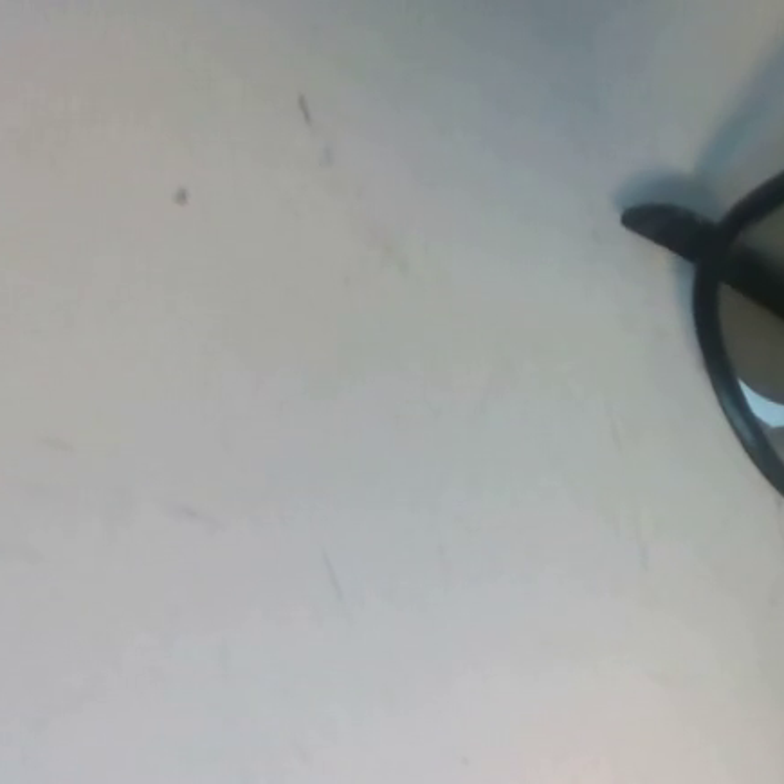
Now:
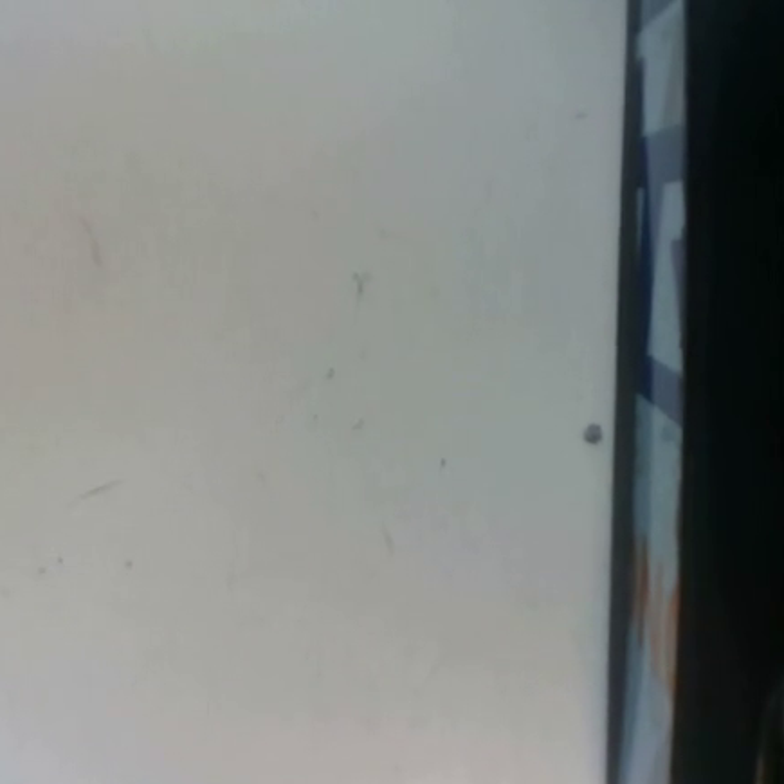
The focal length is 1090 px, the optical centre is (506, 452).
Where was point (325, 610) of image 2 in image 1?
out of view
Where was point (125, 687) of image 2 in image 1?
out of view
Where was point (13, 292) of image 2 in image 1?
out of view
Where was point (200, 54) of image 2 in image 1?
out of view
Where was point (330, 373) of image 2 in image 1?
out of view
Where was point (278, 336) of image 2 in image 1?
out of view
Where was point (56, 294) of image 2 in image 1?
out of view
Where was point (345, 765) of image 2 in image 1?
out of view
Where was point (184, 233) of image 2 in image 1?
out of view
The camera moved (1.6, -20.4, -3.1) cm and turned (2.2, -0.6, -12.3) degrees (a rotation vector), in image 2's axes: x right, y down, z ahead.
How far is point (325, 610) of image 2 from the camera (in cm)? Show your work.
In image 1: out of view, so can't triangulate
Depth: about 18.6 cm
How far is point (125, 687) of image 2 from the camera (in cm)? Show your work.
In image 1: out of view, so can't triangulate
Depth: about 18.7 cm
